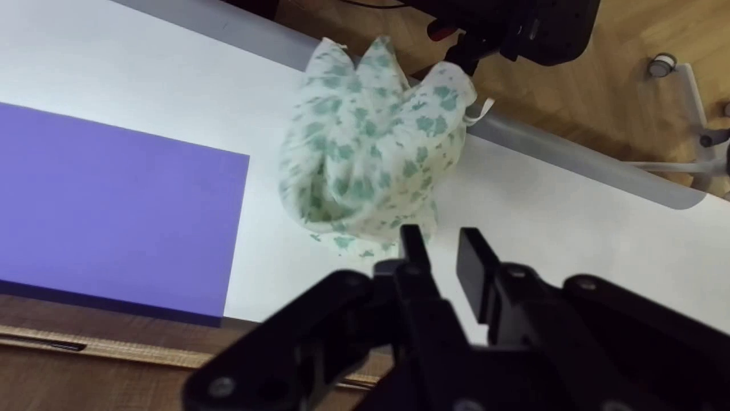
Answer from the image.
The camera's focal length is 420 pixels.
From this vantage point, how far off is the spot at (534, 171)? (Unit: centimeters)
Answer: Depth: 46.0 centimeters.
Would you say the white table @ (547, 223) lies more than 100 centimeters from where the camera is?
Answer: no
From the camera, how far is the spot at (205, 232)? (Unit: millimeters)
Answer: 366 millimeters, roughly.
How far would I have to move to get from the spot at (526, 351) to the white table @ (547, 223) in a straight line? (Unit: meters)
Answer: It comes to 0.414 meters.
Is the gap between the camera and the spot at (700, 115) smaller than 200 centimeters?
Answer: yes
